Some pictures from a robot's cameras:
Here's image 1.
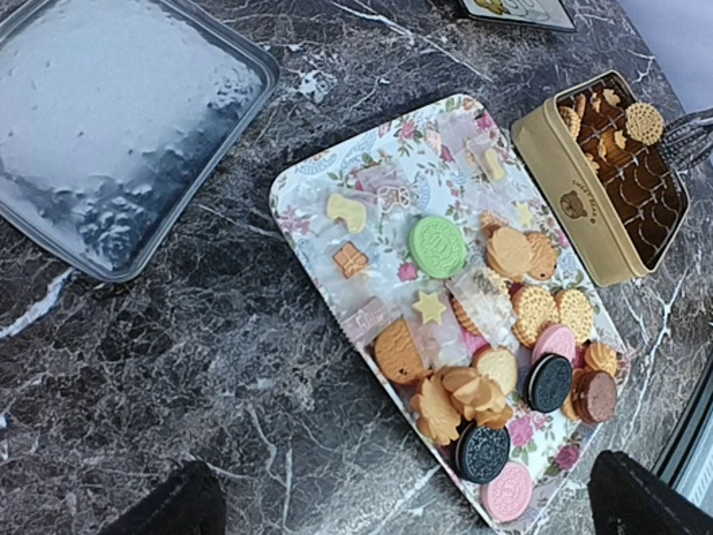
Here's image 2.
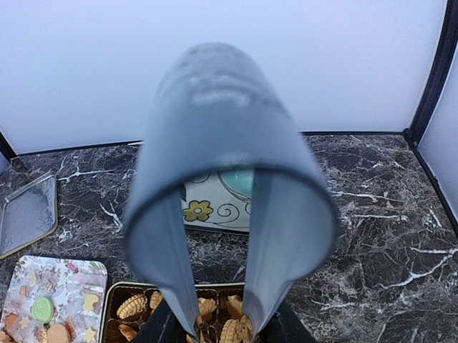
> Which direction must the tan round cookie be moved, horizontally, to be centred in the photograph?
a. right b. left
a. right
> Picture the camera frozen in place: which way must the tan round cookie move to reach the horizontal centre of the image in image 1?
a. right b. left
b. left
